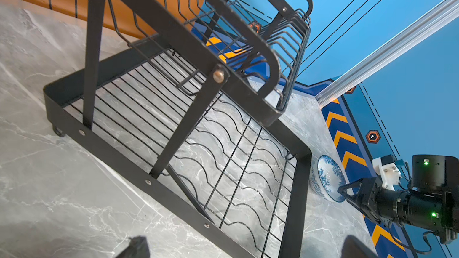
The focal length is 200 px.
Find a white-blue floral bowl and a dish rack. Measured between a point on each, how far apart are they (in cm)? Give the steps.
White-blue floral bowl: pixel (326, 175), depth ≈ 55.9 cm
Dish rack: pixel (140, 121), depth ≈ 34.5 cm
Offset across the image ≈ 42.7 cm
Depth offset = 55.9 − 34.5 = 21.4 cm
Distance = √(offset across the image² + depth offset²) = √(42.7² + 21.4²) = 47.8 cm
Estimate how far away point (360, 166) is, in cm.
71.8
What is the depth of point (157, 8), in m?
0.13
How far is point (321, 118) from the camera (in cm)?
74.9
